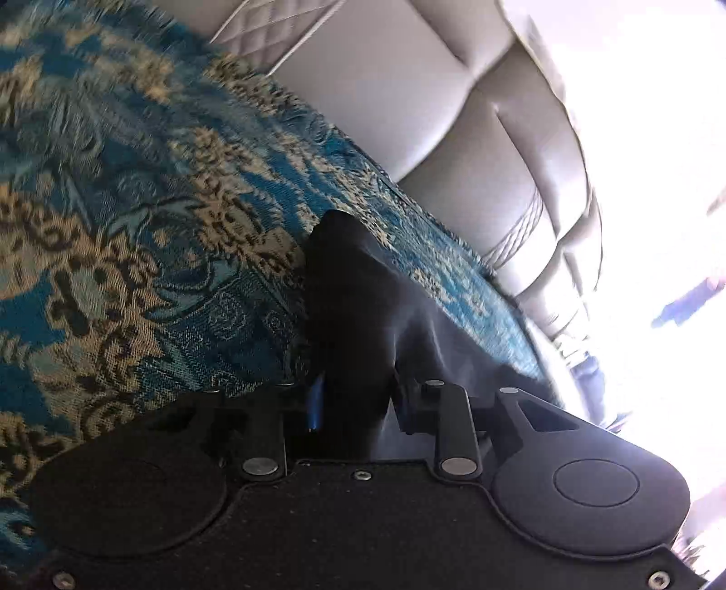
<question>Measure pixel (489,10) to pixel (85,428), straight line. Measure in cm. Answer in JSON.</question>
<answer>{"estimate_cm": 64.4}</answer>
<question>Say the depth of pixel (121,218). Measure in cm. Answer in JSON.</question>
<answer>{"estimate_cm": 11.7}</answer>
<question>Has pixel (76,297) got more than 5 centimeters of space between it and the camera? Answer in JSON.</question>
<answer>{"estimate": true}</answer>
